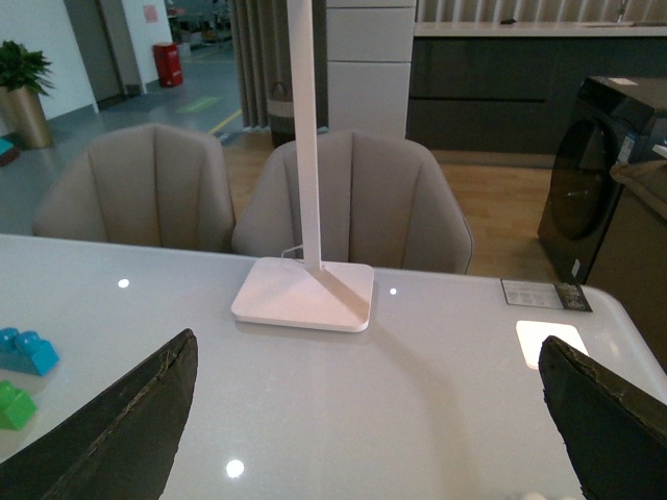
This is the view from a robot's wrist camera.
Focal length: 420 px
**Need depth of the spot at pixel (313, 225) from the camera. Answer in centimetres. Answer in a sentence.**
The spot at pixel (313, 225) appears at a camera distance of 69.1 cm.

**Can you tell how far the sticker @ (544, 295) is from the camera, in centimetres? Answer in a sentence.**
The camera sees the sticker @ (544, 295) at a depth of 71.1 cm.

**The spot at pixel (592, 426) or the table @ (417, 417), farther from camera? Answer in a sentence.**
Between the table @ (417, 417) and the spot at pixel (592, 426), the one that lies farther from the camera is the table @ (417, 417).

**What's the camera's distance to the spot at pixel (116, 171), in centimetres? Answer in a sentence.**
The distance between the lens and the spot at pixel (116, 171) is 100.7 cm.

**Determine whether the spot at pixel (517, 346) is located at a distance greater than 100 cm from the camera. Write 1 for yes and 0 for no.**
0

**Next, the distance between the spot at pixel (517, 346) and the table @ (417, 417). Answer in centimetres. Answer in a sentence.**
The vector from the spot at pixel (517, 346) to the table @ (417, 417) has a length of 20.9 cm.

